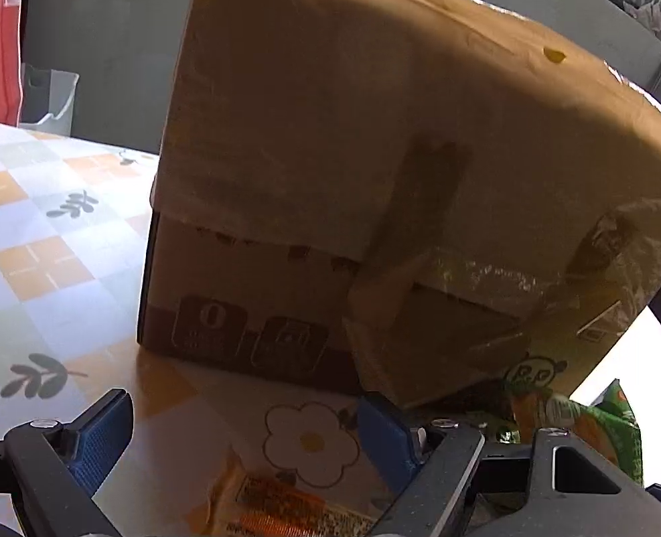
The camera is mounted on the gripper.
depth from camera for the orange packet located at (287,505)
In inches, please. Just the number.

7.9

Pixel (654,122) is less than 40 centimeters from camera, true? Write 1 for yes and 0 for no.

1

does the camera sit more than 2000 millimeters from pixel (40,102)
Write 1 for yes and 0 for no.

0

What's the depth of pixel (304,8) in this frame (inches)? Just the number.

6.6

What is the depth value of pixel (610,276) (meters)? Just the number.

0.253

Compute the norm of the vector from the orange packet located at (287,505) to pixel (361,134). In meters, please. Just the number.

0.160

